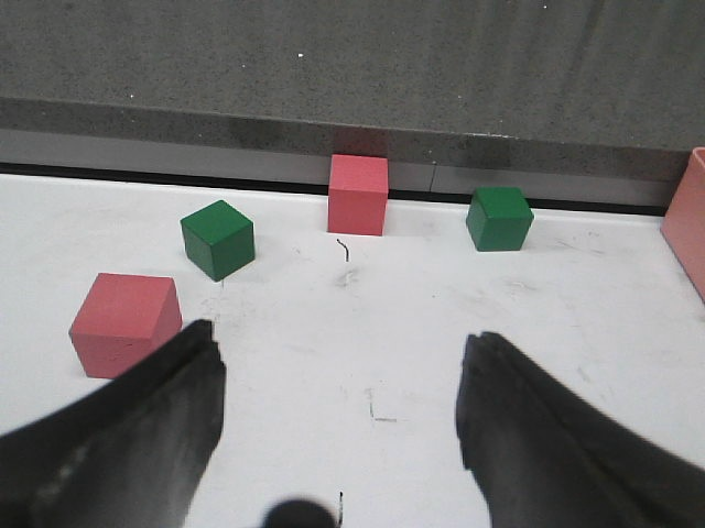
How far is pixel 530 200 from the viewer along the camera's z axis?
2.089ft

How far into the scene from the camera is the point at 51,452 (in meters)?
0.065

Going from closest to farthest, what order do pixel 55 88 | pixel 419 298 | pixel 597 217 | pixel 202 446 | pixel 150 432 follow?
1. pixel 150 432
2. pixel 202 446
3. pixel 419 298
4. pixel 55 88
5. pixel 597 217

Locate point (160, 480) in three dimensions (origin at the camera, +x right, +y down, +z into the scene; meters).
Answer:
(-0.030, 0.038, 0.085)

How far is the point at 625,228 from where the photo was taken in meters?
0.618

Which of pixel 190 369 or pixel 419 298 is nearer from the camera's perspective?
pixel 190 369

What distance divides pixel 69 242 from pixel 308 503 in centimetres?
34.9

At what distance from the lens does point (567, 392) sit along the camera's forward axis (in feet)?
0.292

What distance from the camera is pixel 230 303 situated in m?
0.498

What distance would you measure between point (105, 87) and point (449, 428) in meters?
0.482

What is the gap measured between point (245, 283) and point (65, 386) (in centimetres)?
16.8

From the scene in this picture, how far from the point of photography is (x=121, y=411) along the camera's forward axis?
0.248 ft

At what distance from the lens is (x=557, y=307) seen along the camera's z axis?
52.3 centimetres

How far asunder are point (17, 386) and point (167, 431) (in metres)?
0.417

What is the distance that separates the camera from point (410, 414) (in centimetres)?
42.9

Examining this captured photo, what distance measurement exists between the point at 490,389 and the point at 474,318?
0.416m

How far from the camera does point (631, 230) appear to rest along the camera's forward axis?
0.617 meters

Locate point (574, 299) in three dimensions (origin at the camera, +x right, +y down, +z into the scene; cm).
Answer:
(21.6, 5.9, 53.2)

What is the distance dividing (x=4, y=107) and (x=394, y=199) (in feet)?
1.380

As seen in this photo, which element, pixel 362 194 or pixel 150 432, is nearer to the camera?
pixel 150 432

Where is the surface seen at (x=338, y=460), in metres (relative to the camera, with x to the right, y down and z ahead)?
(-0.011, 0.162, 0.397)

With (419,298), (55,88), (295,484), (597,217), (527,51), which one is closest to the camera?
(295,484)

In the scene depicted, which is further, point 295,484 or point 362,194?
point 362,194
